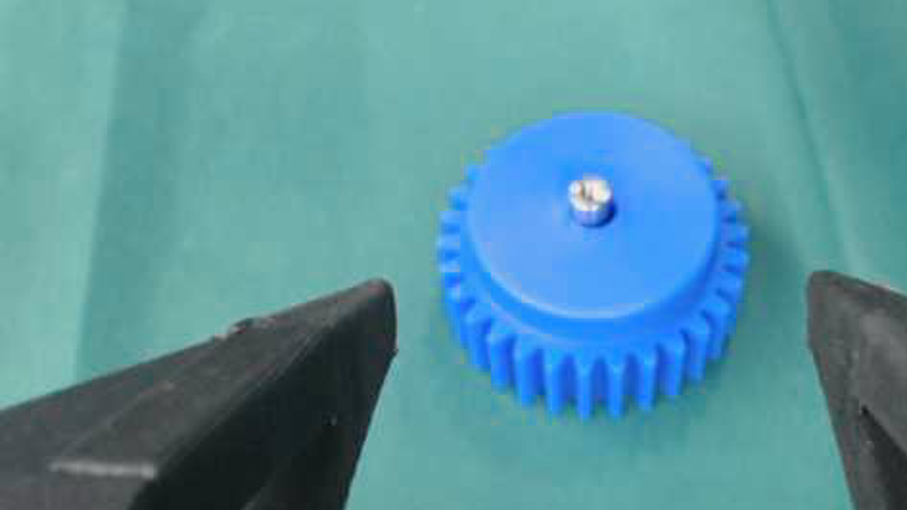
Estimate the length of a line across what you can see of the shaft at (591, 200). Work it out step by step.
Actual span ≈ 1.5 cm
Edges: (591, 177), (591, 227)
Apparent span = 227 - 177 = 50 px
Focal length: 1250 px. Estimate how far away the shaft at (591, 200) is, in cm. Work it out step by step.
Depth = focal length * actual span / apparent span = 1250 * 1.5 / 50 = 37.5 cm
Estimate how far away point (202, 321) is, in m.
0.379
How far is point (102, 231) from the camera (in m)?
0.398
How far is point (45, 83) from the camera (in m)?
0.432
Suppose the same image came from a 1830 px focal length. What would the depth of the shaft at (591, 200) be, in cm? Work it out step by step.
Depth = focal length * actual span / apparent span = 1830 * 1.5 / 50 = 54.9 cm
